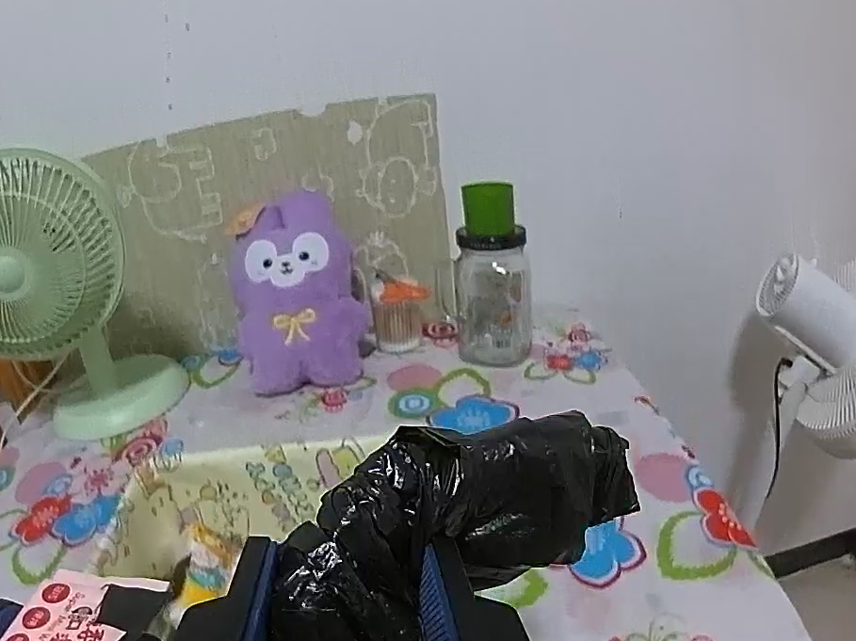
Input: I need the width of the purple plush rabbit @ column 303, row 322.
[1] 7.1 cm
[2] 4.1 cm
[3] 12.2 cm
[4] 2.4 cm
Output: [3]
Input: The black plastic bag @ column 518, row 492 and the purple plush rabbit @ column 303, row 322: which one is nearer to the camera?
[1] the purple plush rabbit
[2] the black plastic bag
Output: [2]
